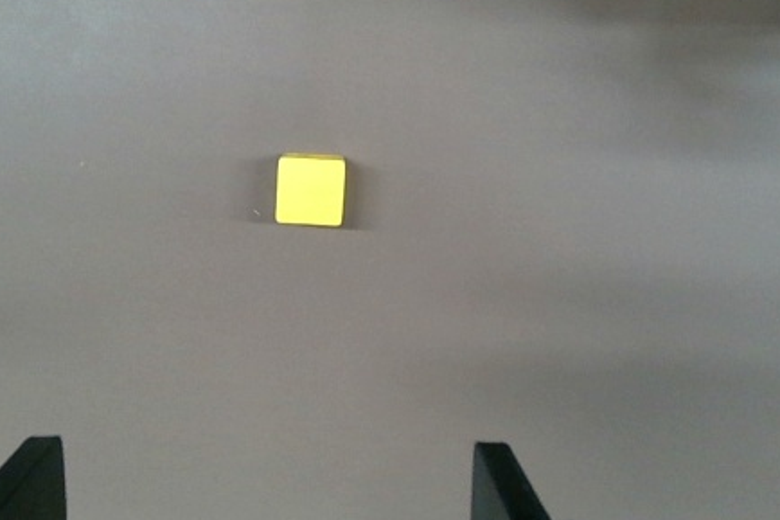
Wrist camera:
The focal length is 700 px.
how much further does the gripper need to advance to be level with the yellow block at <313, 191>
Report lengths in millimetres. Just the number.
354
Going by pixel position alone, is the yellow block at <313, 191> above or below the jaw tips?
above
